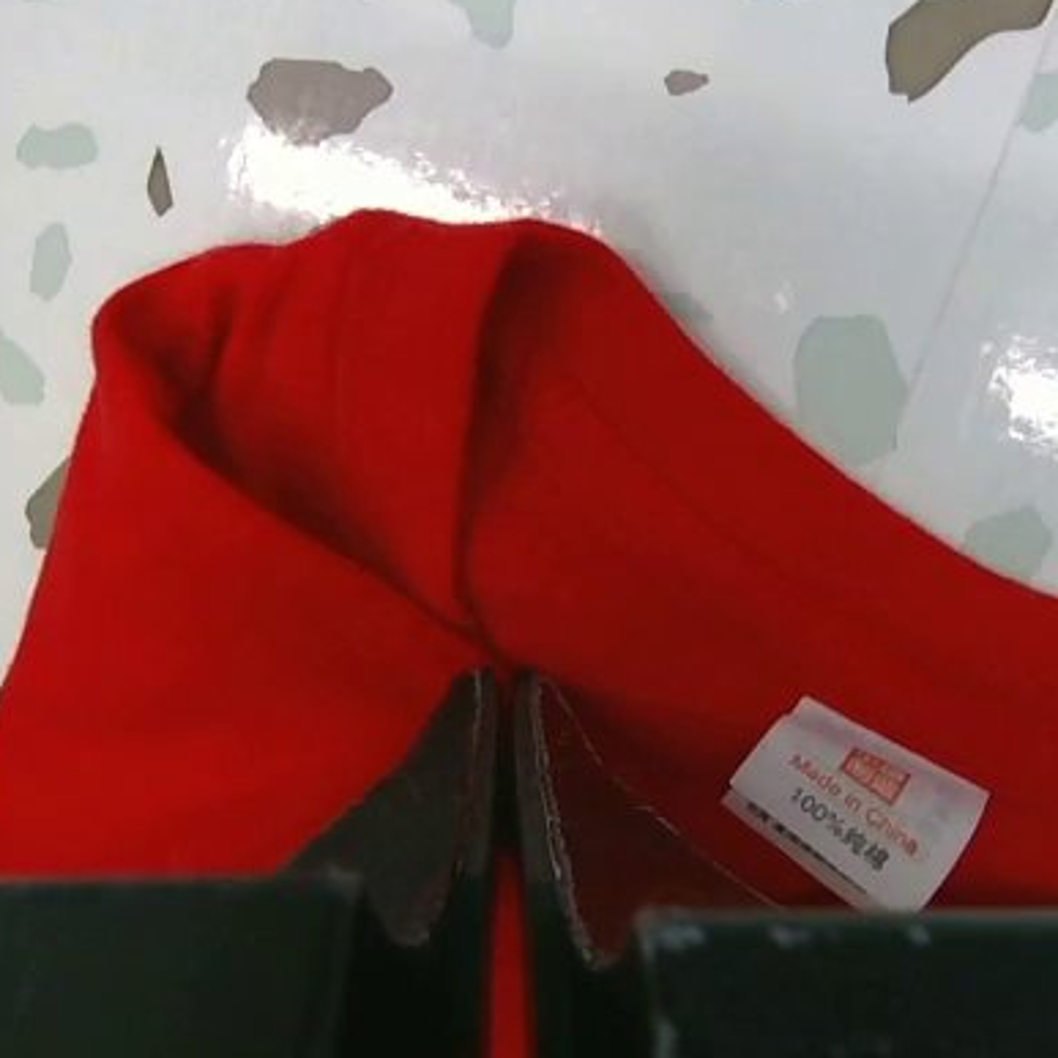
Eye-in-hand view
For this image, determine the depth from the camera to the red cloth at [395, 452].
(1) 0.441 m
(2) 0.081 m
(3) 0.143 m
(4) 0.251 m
(3)
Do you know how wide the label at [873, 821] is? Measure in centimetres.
2.8 cm
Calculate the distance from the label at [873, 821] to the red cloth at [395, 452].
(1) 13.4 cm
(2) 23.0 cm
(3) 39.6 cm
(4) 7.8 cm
(4)
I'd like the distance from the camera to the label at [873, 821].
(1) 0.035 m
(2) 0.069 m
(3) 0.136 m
(3)
